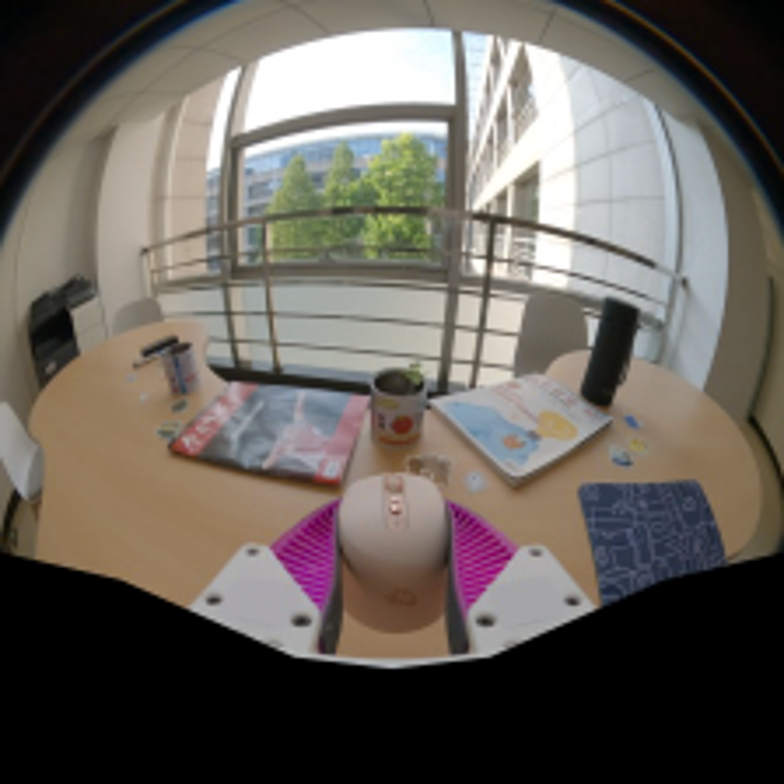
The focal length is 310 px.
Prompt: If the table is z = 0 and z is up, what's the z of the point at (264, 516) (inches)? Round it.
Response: 0 in

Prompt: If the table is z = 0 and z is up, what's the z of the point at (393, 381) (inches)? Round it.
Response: 3 in

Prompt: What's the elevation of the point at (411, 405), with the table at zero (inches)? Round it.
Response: 3 in

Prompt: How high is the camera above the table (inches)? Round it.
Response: 11 in

